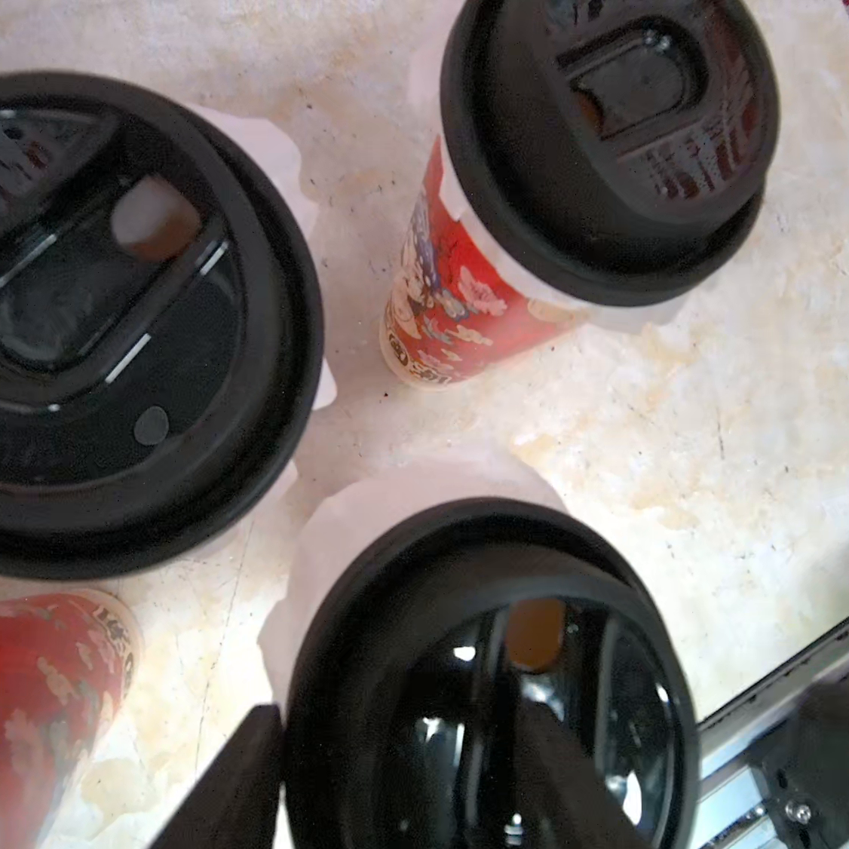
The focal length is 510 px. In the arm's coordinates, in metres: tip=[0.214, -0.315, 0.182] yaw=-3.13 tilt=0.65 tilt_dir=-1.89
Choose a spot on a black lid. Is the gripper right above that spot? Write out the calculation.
Black lid: at (58, 326)
Spot straight below the gripper: (396, 730)
Gap right in the picture ≈ -0.058 m
Gap up in the picture ≈ 0.068 m
Picture right, in the arm's axes = (cos(yaw), sin(yaw)) = (cos(-3.13), sin(-3.13)) = (-1.000, -0.012)
Picture up, in the arm's axes = (-sin(yaw), cos(yaw)) = (0.012, -1.000)
Move = gap right × picture right + gap up × picture up = -0.058 × (-1.000, -0.012) + 0.068 × (0.012, -1.000) = (0.059, -0.067) m
New position = tip + move = (0.214, -0.315) + (0.059, -0.067) = (0.273, -0.382) m
Length of the move = √(0.059² + (-0.067)²) = 0.089 m
Lined up (within 0.02 m)? 0.089 ≥ 0.02, so no
